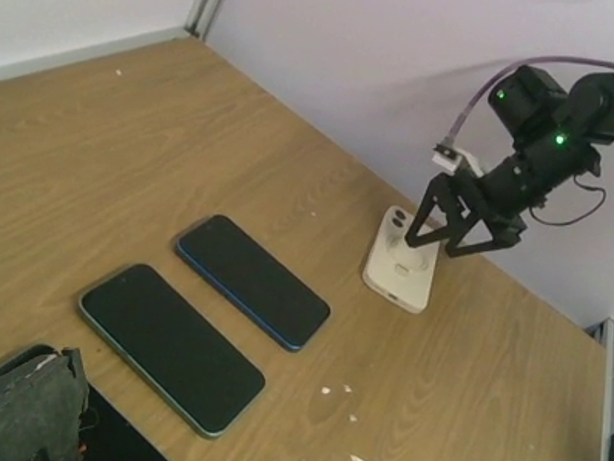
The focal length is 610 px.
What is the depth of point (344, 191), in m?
0.748
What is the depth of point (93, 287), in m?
0.468
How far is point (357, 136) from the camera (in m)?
0.877
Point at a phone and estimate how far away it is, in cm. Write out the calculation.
Location: (218, 250)
Endpoints: (193, 228), (314, 332)
Span in pixels = √((314 - 193)² + (332 - 228)²) = 160 px
Physical span ≈ 14.6 cm
Distance = focal length × physical span / span in pixels = 610 × 14.6 / 160 = 55.7 cm
